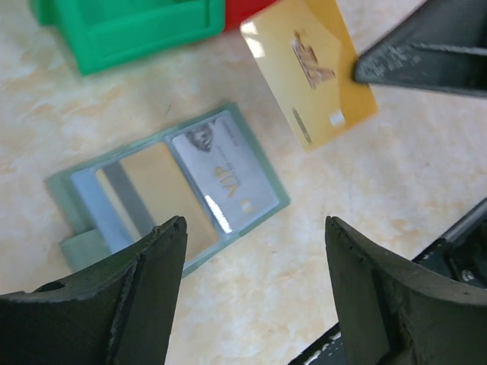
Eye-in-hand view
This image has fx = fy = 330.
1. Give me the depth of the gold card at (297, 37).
Roughly 18.6 cm.
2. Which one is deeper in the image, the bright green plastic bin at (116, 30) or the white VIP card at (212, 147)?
The white VIP card.
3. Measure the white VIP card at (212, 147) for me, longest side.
Roughly 9.2 cm.
